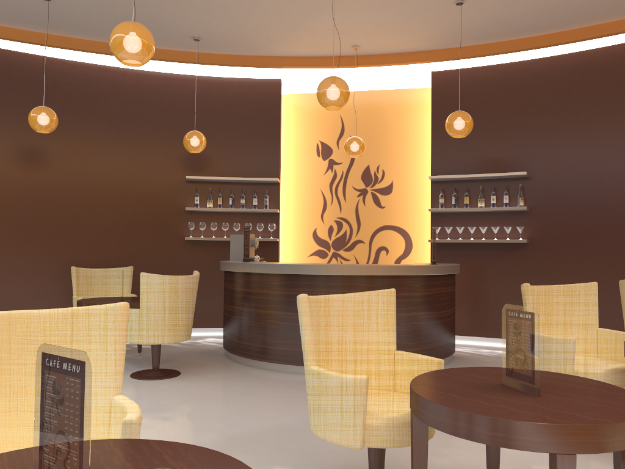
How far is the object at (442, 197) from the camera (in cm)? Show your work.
Edges: (442, 187), (441, 208)
Actual size: about 29.0 cm
Apparent size = sqrt((442 - 441)^2 + (208 - 187)^2) = 21 px
Focal length: about 540 px
Depth = focal length * actual size / apparent size = 540 * 29.0 / 21 = 745.7 cm
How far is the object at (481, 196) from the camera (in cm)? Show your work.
Edges: (481, 185), (481, 207)
Actual size: about 29.8 cm
Apparent size = 207 - 185 = 22 px
Depth = focal length * actual size / apparent size = 540 * 29.8 / 22 = 731.5 cm
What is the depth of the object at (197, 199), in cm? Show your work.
Edges: (197, 187), (196, 207)
Actual size: about 29.0 cm
Apparent size = sqrt((197 - 196)^2 + (207 - 187)^2) = 20 px
Depth = focal length * actual size / apparent size = 540 * 29.0 / 20 = 783.0 cm
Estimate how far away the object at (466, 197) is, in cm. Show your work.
Edges: (466, 187), (466, 208)
Actual size: about 28.2 cm
Apparent size = 208 - 187 = 21 px
Depth = focal length * actual size / apparent size = 540 * 28.2 / 21 = 725.1 cm
